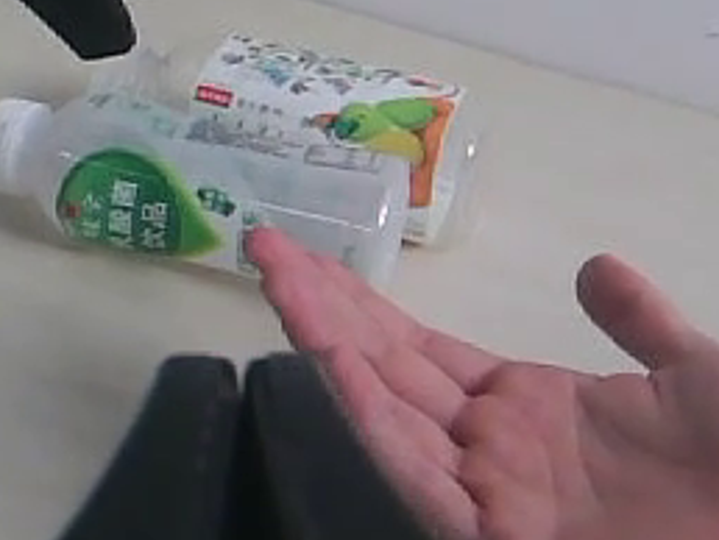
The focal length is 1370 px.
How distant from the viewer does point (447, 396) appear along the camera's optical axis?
14.82 inches

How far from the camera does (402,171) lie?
1.802 feet

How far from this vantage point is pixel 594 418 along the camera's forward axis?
0.372 metres

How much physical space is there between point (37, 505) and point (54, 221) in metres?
0.138

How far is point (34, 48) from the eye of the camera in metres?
0.712

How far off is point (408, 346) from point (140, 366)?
16.2cm

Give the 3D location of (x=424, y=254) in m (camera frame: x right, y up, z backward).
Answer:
(0.028, 0.007, -0.600)

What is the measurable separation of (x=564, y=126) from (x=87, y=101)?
26.5 cm

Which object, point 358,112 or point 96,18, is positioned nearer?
point 96,18

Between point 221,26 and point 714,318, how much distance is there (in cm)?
32.1

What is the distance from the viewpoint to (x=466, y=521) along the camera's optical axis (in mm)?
359

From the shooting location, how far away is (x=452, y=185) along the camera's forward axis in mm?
589

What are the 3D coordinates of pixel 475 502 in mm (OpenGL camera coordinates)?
(28, -57, -361)

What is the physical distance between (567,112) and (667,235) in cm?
10.9

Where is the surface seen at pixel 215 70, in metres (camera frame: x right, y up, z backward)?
(-0.062, 0.086, -0.592)

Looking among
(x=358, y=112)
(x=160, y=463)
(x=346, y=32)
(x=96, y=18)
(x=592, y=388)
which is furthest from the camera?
(x=346, y=32)

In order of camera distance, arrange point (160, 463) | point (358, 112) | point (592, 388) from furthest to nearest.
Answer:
point (358, 112)
point (592, 388)
point (160, 463)

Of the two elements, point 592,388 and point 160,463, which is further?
point 592,388

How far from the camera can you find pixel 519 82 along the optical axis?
2.442 feet

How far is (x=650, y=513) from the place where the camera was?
0.353 metres

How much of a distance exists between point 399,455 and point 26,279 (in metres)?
0.244

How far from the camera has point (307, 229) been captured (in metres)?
0.526
